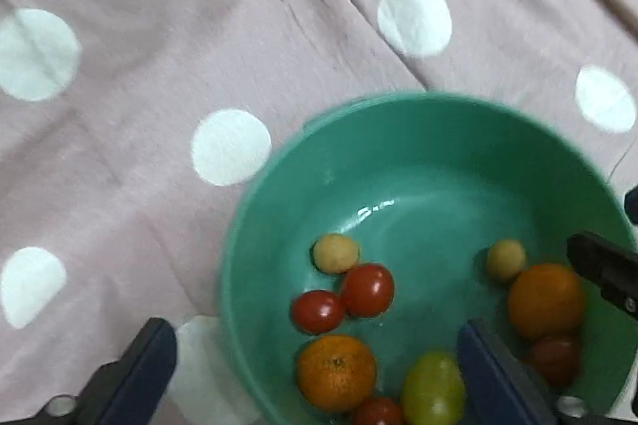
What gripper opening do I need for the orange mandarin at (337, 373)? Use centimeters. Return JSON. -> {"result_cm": 4.2}
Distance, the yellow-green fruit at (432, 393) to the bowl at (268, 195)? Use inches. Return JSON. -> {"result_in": 5.1}
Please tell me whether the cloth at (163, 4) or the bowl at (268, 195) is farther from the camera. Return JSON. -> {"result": "cloth"}
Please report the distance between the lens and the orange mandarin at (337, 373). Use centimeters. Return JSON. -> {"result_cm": 19.1}
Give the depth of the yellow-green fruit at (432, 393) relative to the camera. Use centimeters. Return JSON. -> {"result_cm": 18.0}
